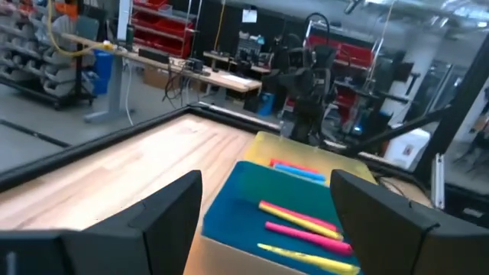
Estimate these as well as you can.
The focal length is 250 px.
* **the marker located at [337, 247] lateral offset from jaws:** 12.3 cm to the right
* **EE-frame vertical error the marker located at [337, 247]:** 21.7 cm down
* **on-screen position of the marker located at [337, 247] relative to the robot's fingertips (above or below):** below
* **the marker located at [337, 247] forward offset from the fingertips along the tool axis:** 19.1 cm
